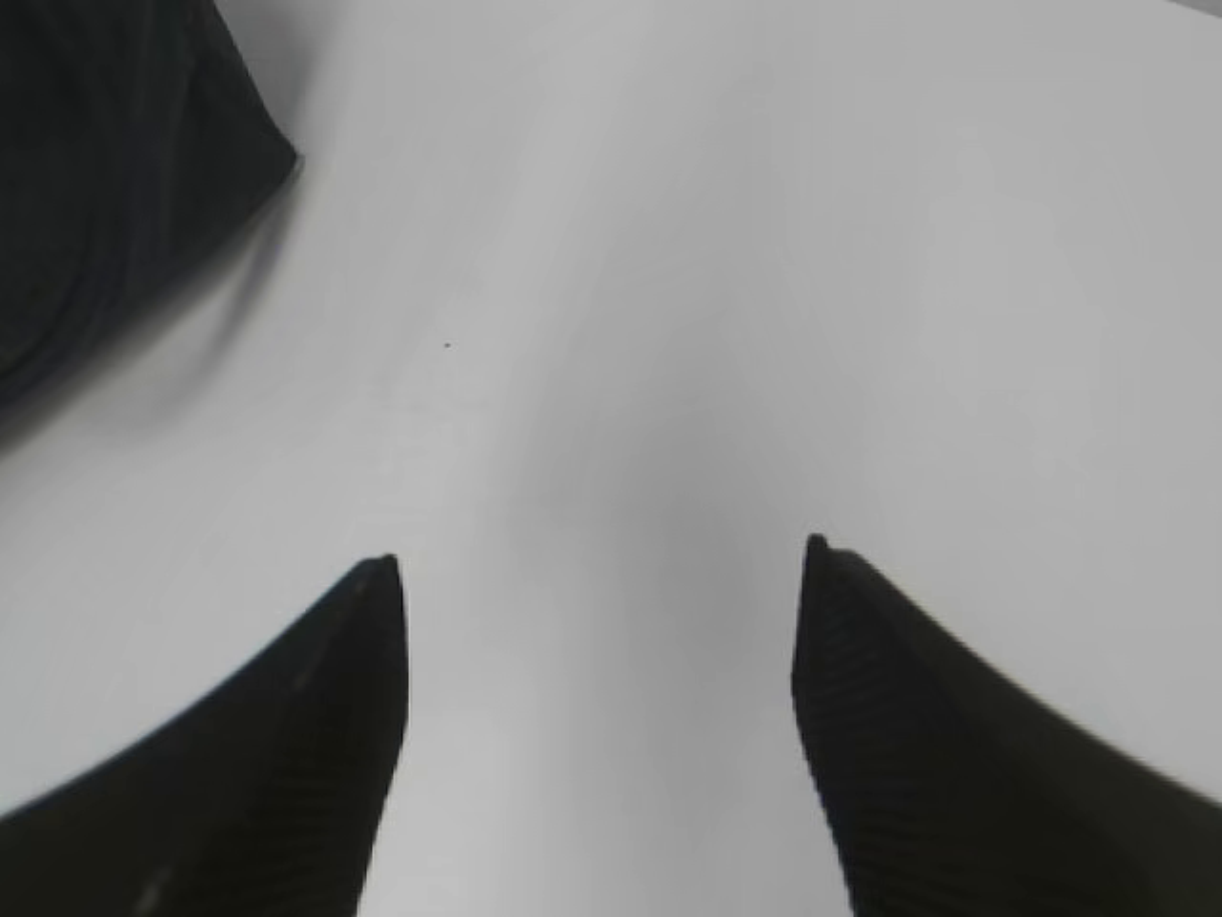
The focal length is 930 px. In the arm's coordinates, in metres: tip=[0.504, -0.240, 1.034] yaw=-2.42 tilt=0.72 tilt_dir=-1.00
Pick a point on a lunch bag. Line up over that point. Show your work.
Lunch bag: at (115, 172)
Going straight down, the gripper lands at: (511, 674)
Error right in the picture ~ -0.135 m
Error up in the picture ~ 0.160 m
Picture right, in the arm's axes = (cos(yaw), sin(yaw)) = (cos(-2.42), sin(-2.42)) = (-0.751, -0.661)
Picture up, in the arm's axes = (-sin(yaw), cos(yaw)) = (0.661, -0.751)
Move = error right * picture right + error up * picture up = -0.135 * (-0.751, -0.661) + 0.160 * (0.661, -0.751) = (0.207, -0.031) m
Goal = tip + move = (0.504, -0.240) + (0.207, -0.031) = (0.711, -0.271) m
Length of the move = sqrt(0.207**2 + (-0.031)**2) = 0.209 m
Lined up before moving (within 0.02 m)? 0.209 >= 0.02, so no
